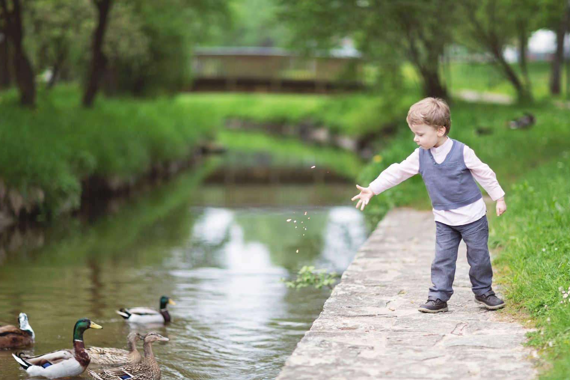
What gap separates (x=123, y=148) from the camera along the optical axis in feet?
53.8

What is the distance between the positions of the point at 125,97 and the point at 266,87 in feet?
45.8

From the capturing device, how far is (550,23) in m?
26.8

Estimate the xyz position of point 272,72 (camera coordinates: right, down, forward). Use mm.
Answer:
(-648, -6279, 39850)

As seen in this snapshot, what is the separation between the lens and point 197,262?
9962 mm

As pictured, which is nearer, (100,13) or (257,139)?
(100,13)

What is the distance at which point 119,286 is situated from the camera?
28.2ft

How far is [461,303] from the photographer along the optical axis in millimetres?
5506

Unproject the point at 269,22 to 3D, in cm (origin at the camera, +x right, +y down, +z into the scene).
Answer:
(-46, -485, 2168)

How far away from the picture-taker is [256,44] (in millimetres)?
70319

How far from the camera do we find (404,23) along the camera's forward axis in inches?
802

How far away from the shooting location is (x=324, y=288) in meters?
8.26

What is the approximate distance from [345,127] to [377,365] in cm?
2661

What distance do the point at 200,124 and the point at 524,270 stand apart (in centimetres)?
2165

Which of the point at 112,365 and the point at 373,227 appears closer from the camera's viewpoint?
the point at 112,365

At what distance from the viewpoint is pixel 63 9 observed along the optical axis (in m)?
20.8

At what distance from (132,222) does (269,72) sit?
1094 inches

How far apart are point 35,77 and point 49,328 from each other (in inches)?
762

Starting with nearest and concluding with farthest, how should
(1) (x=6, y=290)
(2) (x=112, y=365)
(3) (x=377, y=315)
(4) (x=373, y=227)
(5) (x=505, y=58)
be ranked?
1. (3) (x=377, y=315)
2. (2) (x=112, y=365)
3. (1) (x=6, y=290)
4. (4) (x=373, y=227)
5. (5) (x=505, y=58)

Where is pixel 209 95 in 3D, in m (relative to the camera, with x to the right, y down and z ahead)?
(-4.95, -6.19, 49.12)

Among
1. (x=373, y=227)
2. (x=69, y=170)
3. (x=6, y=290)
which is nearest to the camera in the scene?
(x=6, y=290)

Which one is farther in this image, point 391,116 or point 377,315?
point 391,116

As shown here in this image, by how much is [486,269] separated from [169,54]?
80.6ft
